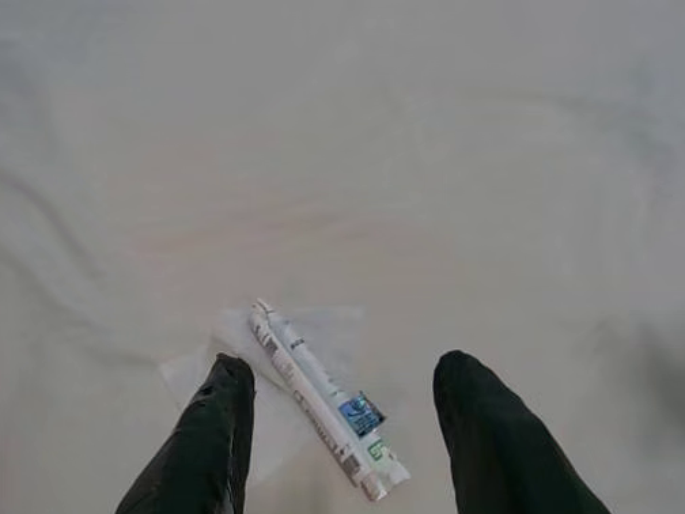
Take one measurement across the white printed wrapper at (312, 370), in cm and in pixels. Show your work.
Real size ≈ 14.9 cm
Endpoints: (265, 301), (393, 486)
Size in the image = √((393 - 265)² + (486 - 301)²) = 225 px
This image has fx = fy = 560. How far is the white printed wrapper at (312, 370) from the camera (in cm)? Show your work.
Distance = focal length × real size / size in the image = 560 × 14.9 / 225 = 37.1 cm
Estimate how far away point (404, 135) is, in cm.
45.1
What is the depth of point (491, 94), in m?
0.458
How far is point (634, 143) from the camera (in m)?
0.413
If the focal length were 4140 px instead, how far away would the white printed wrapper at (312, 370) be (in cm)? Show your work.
Distance = focal length × real size / size in the image = 4140 × 14.9 / 225 = 274.2 cm
